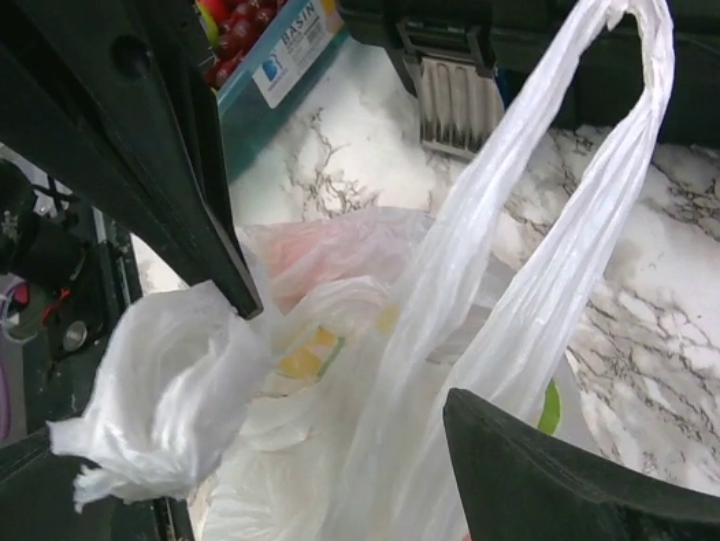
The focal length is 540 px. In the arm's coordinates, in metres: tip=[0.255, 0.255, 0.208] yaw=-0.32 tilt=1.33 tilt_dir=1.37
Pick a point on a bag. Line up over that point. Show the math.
Bag: pixel (336, 526)
Spot straight below the gripper: (448, 493)
Offset right in the picture: about -0.006 m
Offset up in the picture: about -0.029 m
Picture right, in the arm's axes = (cos(yaw), sin(yaw)) = (cos(-0.32), sin(-0.32)) = (0.949, -0.315)
Picture up, in the arm's axes = (-sin(yaw), cos(yaw)) = (0.315, 0.949)
Move = offset right * picture right + offset up * picture up = -0.006 * (0.949, -0.315) + (-0.029) * (0.315, 0.949) = (-0.015, -0.026) m
Target = tip + move = (0.255, 0.255) + (-0.015, -0.026) = (0.240, 0.229) m
Length of the move = sqrt((-0.015)^2 + (-0.026)^2) = 0.030 m
Lined up already (within 0.02 m)? 0.030 >= 0.02, so no
